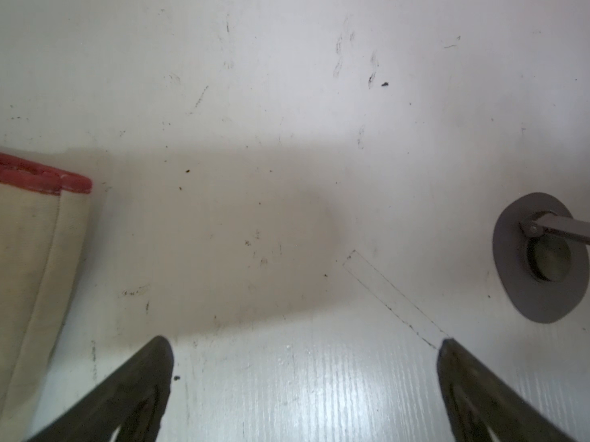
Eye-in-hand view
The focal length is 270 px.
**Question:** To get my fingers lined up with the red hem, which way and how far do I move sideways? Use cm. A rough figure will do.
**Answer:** left: 13

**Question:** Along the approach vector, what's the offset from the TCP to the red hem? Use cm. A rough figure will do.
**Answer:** 5

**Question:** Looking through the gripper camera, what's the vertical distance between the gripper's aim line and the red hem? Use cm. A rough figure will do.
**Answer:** up: 4

